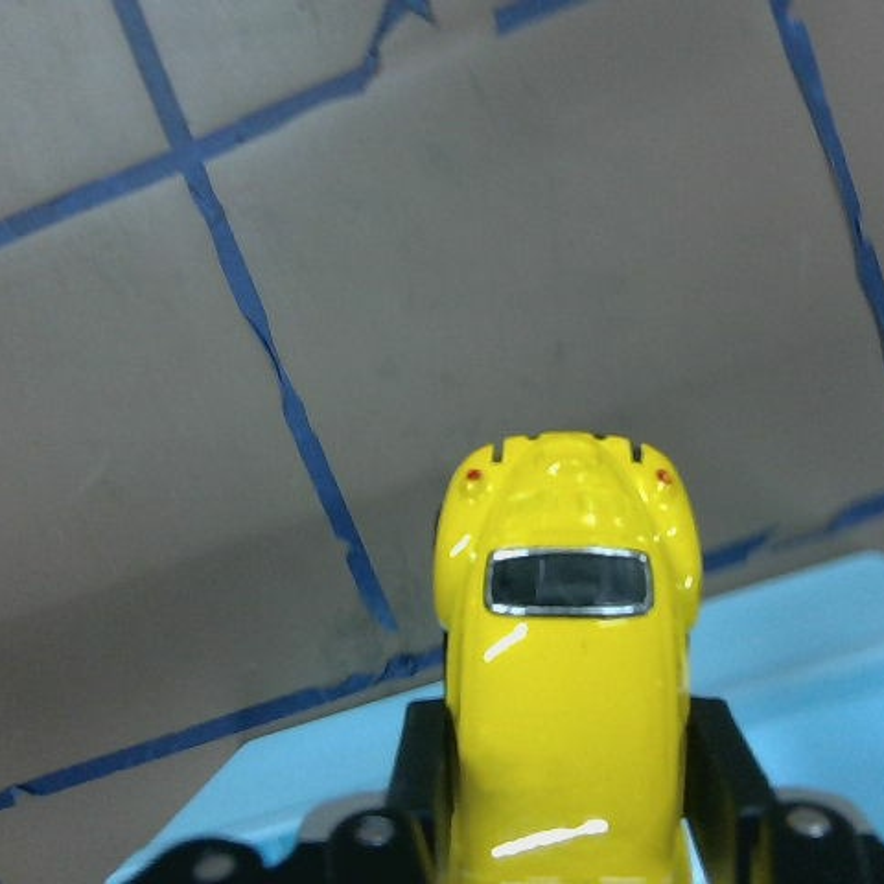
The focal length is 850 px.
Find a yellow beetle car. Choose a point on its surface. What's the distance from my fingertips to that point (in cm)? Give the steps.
Where the fingertips would meet: pixel (567, 756), depth ~ 16.0 cm
Yellow beetle car: pixel (566, 547), depth ~ 15.2 cm
Forward = object depth - fingertip depth = 15.2 - 16.0 = -0.8 cm
Right of the fingertips ~ -0.1 cm
Down from the fingertips ~ -4.0 cm
Total distance = sqrt(forward**2 + right**2 + down**2) = sqrt((-0.8)**2 + (-0.1)**2 + (-4.0)**2) = 4.1 cm
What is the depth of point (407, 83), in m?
0.34
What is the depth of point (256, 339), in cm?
36.1
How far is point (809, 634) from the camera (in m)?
0.31
